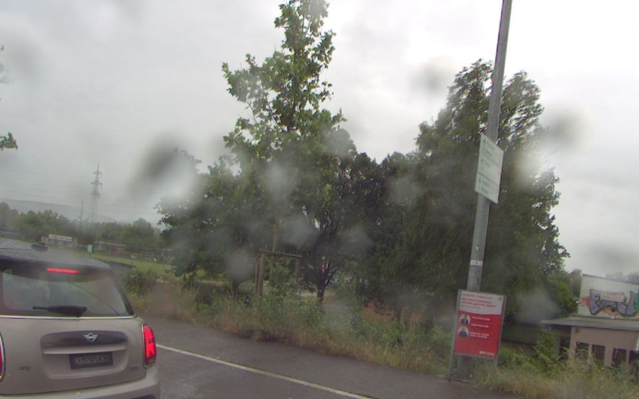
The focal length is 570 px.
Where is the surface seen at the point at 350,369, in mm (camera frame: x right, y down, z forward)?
(447, 2316, 7810)

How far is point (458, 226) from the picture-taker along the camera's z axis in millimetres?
33628

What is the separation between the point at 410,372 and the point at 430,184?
27.1 m

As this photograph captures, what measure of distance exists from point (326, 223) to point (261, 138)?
105ft

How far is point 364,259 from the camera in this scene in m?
39.2

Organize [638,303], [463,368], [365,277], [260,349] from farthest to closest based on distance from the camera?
[638,303] > [365,277] > [260,349] > [463,368]

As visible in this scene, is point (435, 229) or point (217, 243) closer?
point (435, 229)

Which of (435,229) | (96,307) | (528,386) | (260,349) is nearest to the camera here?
(96,307)

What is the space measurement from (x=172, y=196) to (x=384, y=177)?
1688cm

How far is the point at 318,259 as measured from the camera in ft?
139

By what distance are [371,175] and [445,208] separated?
6085mm

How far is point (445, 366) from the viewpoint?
8.68 meters

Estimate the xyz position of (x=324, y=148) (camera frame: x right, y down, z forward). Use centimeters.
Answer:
(10, -107, 1287)

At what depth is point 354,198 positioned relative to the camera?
45.6m

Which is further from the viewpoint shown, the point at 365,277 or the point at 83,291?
the point at 365,277

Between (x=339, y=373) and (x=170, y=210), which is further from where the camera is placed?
(x=170, y=210)

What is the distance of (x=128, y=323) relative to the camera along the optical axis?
3.86m

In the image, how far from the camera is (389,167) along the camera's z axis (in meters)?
39.8

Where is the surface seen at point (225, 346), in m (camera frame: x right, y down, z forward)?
(-1.42, 2.14, 8.37)

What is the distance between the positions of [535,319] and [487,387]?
166 feet

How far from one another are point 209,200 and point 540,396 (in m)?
44.7

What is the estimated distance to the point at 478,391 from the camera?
24.1ft

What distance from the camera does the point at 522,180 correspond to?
115 ft
